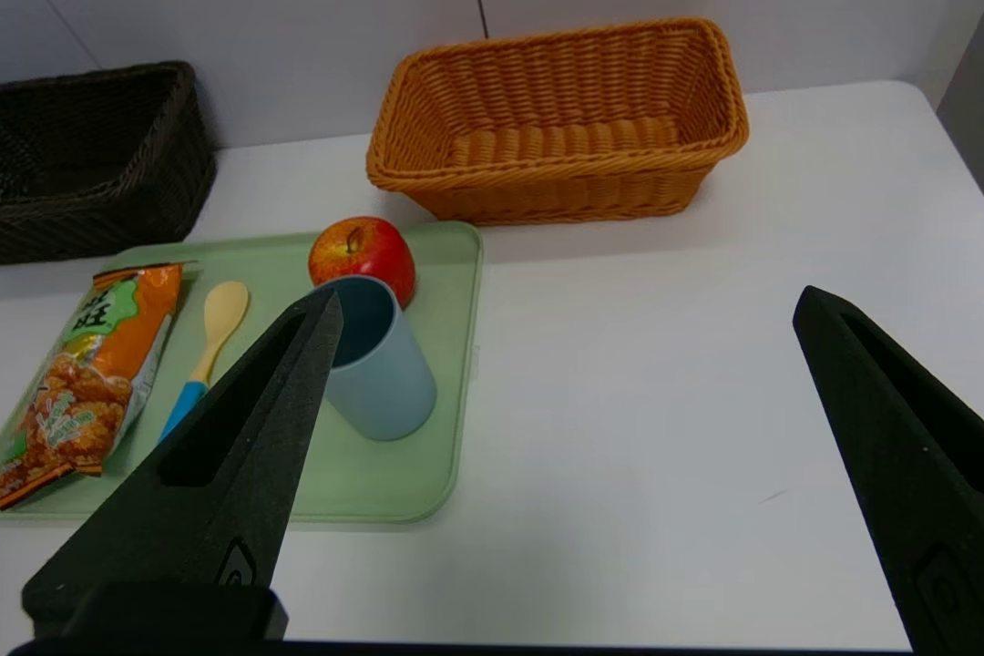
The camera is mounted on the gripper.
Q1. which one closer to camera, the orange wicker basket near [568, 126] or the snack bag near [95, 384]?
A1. the snack bag

